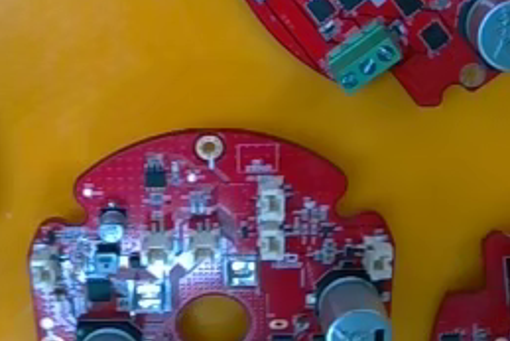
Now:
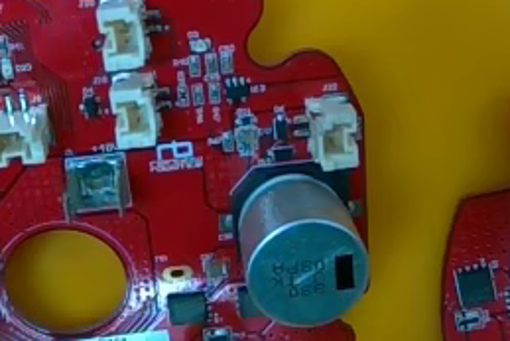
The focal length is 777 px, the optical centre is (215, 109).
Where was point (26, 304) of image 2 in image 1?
[186, 333]
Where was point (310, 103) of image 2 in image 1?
[366, 239]
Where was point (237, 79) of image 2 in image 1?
[327, 223]
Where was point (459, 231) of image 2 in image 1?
[444, 311]
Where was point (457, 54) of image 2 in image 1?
[452, 210]
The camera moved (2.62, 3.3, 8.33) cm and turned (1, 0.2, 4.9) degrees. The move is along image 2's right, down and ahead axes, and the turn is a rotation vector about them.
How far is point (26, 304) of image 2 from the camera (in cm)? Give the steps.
Same point in image 1: (186, 333)
Lens distortion: small
Without the rotation = (186, 333) rotated by (-1, -0.2, -4.9) degrees = (203, 350)
Shift in x = 203 − 26 = 177 px
Pixels from centre = 203 − 215 = -12 px
Depth = (focal length × move right − pixels from centre × move ahead) ÷ shift = (777 × 2.62 − (-12) × 8.33) ÷ 177 = (2035.74 − (-99.96)) ÷ 177 = 2135.7 ÷ 177 = 12.1 cm
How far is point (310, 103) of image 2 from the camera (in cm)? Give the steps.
Same point in image 1: (366, 239)
Lens distortion: small
Without the rotation = (366, 239) rotated by (-1, -0.2, -4.9) degrees = (375, 240)
Shift in y = 240 − 103 = 137 px
Pixels from centre = 240 − 109 = 131 px
Depth = (focal length × move down − pixels from centre × move ahead) ÷ shift = (777 × 3.3 − 131 × 8.33) ÷ 137 = (2564.1 − 1091.23) ÷ 137 = 1472.87 ÷ 137 = 10.8 cm
